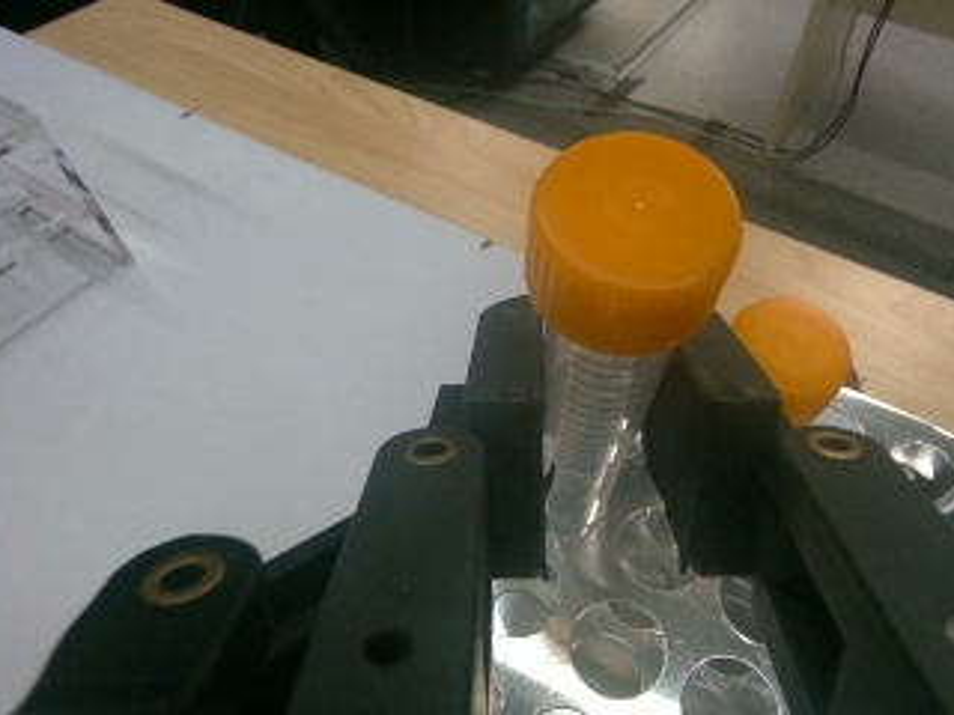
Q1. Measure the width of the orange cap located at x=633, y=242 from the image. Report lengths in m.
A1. 0.018 meters

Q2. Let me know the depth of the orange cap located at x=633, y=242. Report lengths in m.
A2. 0.056 meters

